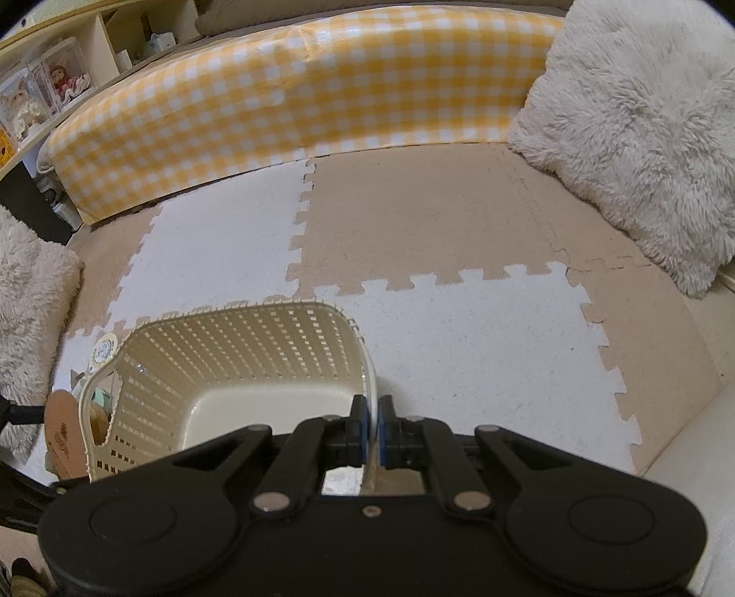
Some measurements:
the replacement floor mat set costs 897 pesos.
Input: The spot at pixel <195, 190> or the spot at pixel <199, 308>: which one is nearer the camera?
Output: The spot at pixel <199, 308>
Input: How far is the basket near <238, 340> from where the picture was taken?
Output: 0.211 metres
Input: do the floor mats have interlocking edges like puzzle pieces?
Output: yes, they do
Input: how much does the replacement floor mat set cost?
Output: it costs 897 pesos.
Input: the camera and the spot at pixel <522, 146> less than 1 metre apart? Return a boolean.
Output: True
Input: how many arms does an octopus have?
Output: eight arms
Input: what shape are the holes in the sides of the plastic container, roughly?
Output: small and roughly rectangular
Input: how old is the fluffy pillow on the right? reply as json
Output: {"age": null, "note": "can't tell from the photo"}
